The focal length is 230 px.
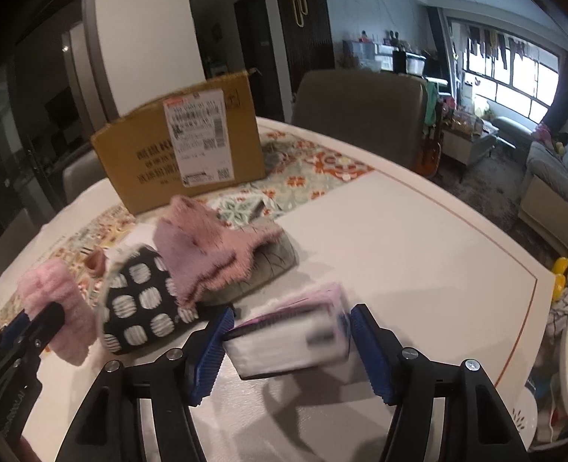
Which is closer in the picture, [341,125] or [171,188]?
[171,188]

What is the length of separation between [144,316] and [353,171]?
0.969 ft

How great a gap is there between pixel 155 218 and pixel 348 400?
318mm

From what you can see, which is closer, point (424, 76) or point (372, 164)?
point (372, 164)

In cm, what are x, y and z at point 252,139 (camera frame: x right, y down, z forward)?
(-4.1, -11.8, 28.0)

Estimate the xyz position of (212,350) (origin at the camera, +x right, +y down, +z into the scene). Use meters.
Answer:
(-0.029, 0.047, 0.079)

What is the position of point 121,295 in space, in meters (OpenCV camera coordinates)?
(-0.125, 0.047, 0.138)

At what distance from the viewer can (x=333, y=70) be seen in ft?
1.441

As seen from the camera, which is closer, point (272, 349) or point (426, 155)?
point (272, 349)

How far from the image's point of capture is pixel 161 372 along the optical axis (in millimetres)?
59

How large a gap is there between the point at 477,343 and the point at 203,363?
0.603 feet

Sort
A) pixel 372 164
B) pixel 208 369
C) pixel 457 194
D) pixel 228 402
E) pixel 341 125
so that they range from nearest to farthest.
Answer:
pixel 208 369
pixel 228 402
pixel 372 164
pixel 341 125
pixel 457 194

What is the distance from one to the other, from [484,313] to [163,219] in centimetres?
30.9

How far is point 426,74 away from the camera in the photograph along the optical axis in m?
2.727

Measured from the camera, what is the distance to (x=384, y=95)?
1.144 ft

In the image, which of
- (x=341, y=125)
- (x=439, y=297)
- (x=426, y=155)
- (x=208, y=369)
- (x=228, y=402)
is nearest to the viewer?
(x=208, y=369)

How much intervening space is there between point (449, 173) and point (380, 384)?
6.854 ft

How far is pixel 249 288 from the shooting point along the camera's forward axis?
0.575ft

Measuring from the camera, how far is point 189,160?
0.278m

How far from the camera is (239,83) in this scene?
0.744ft

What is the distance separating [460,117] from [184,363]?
2101 mm

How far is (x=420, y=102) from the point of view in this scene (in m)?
0.296

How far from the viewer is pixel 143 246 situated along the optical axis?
17.8 centimetres
